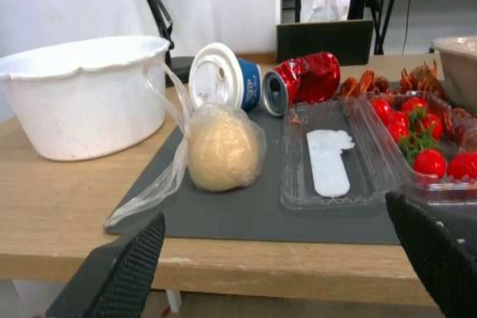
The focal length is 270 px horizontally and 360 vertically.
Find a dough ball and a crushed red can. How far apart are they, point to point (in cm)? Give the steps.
Dough ball: at (224, 161), depth ≈ 26.6 cm
Crushed red can: at (309, 78), depth ≈ 42.6 cm
Difference in the image plane ≈ 16.2 cm
Depth difference = 42.6 - 26.6 = 16.0 cm
Total distance = sqrt(difference in the image plane^2 + depth difference^2) = sqrt(16.2^2 + 16.0^2) = 22.8 cm
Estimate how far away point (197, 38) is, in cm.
77.7
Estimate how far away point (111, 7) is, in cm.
77.3
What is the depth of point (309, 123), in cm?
38.8
